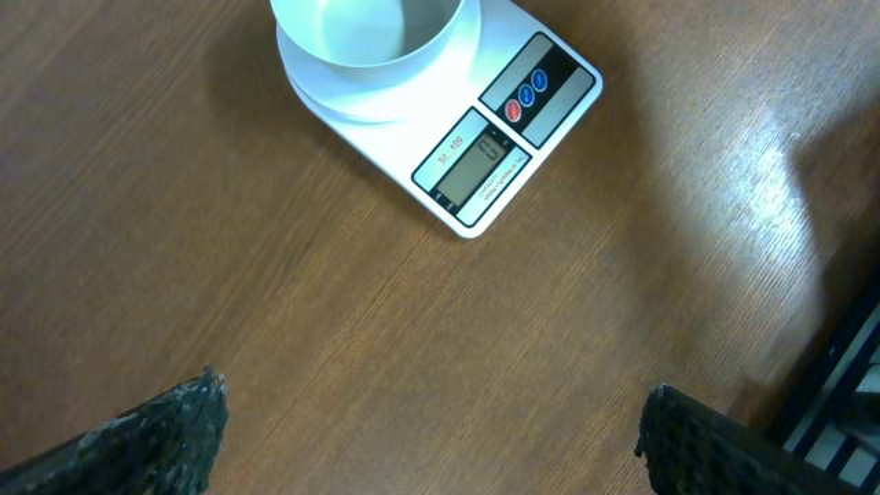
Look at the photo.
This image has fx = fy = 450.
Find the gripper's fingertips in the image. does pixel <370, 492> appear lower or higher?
lower

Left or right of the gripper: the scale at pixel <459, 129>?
right

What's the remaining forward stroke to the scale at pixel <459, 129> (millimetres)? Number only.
243

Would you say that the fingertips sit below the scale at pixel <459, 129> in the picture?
yes

